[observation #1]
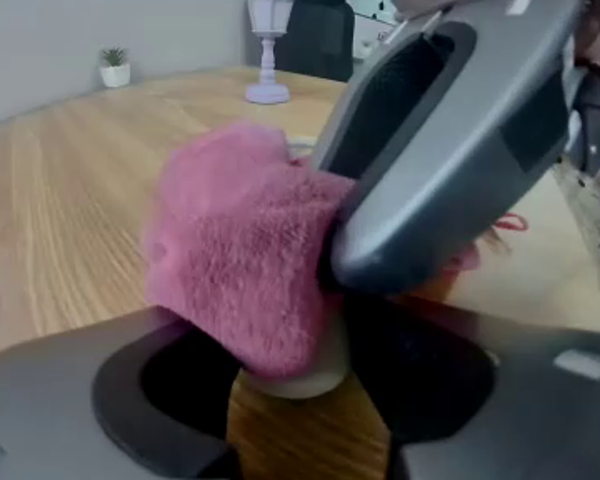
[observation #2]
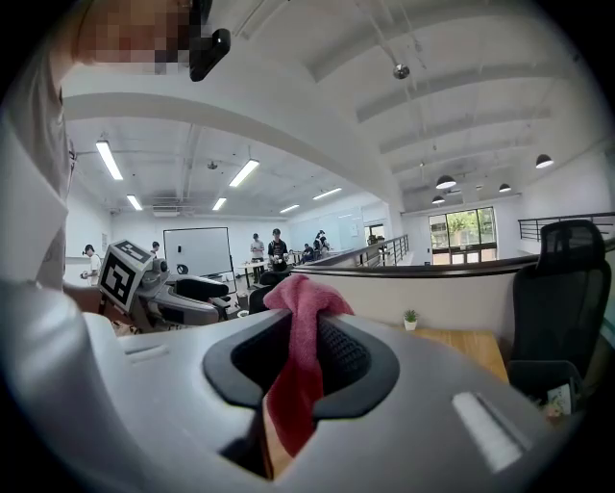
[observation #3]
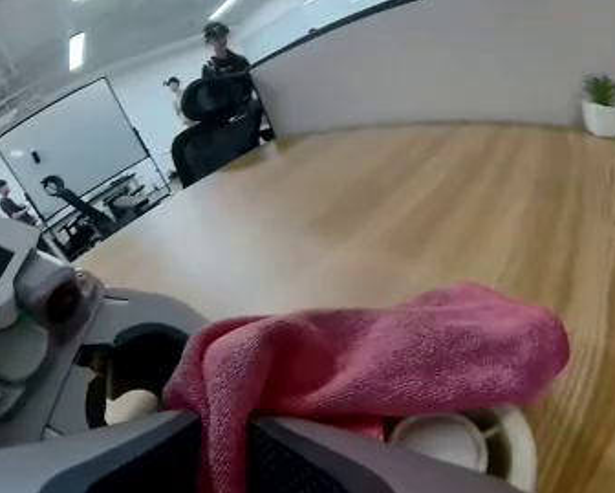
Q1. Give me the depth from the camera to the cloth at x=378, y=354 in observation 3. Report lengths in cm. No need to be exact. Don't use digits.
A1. Twelve centimetres

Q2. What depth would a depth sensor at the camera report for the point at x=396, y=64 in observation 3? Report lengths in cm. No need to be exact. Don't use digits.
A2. Fifty-four centimetres

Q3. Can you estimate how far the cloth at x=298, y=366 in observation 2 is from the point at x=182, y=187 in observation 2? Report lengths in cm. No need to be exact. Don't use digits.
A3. Five hundred fifty-two centimetres

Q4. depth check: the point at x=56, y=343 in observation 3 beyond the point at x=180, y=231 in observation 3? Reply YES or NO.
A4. NO

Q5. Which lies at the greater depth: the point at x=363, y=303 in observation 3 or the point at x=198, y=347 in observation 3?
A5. The point at x=363, y=303 in observation 3

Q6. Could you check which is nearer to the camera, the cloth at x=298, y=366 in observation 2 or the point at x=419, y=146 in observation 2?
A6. The cloth at x=298, y=366 in observation 2

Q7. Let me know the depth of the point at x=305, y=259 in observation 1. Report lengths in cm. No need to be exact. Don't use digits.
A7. Seven centimetres

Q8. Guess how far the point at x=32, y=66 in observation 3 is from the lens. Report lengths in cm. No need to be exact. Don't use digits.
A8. Two hundred seventy-seven centimetres

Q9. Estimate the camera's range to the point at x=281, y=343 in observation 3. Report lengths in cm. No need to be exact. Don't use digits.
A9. Eleven centimetres

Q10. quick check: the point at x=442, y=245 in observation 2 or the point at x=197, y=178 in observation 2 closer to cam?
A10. The point at x=197, y=178 in observation 2

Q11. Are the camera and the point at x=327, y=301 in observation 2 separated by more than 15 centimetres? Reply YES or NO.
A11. NO

